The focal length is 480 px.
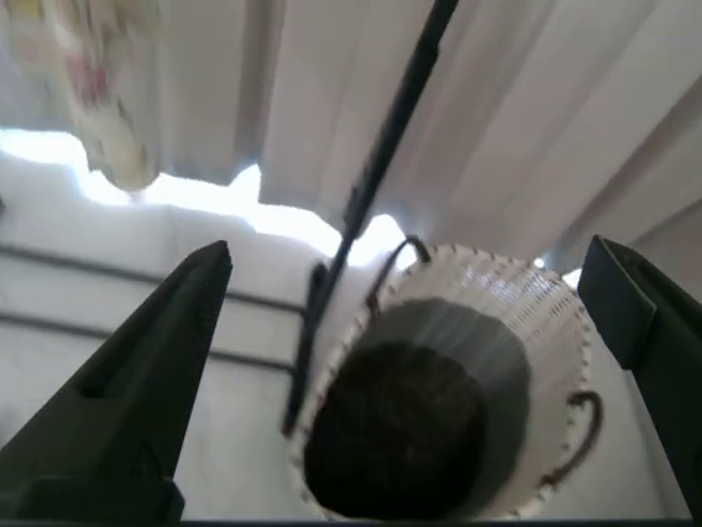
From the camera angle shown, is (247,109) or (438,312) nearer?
(438,312)

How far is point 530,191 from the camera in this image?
1.13m

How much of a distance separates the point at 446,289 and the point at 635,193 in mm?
691

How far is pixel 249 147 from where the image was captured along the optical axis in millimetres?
1138

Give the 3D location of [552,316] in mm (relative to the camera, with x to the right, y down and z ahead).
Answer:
(339, 89, 790)

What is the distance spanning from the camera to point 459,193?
116.9 centimetres

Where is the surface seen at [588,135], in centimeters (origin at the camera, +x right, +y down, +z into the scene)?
(50.5, -27.4, 98.5)

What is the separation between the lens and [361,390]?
0.97 m

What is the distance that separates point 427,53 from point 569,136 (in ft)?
2.15

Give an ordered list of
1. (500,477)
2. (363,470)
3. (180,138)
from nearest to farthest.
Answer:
(500,477) → (363,470) → (180,138)

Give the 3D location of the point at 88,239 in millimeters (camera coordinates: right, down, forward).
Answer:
(-551, -52, 1006)

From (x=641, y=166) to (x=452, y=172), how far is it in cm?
44.6

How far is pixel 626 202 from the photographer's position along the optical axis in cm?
118.4

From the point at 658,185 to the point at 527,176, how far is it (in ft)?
1.13

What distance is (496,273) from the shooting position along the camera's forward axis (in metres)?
0.77

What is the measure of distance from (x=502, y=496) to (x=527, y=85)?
72.5 cm

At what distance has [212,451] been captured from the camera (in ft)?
2.90

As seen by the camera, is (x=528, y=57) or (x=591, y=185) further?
(x=591, y=185)

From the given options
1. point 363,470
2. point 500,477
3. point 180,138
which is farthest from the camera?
point 180,138

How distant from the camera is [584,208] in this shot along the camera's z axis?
1183mm

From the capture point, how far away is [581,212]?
1.19m

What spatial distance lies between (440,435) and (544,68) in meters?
0.75

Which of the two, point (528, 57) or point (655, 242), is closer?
point (528, 57)
